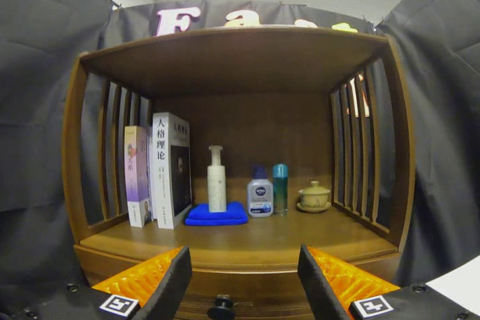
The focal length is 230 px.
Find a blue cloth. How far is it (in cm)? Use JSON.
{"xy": [201, 218], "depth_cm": 45.3}
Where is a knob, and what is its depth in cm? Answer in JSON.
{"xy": [219, 312], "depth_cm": 23.2}
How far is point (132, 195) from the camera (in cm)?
40.8
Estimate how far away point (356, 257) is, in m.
0.28
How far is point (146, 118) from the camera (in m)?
0.59
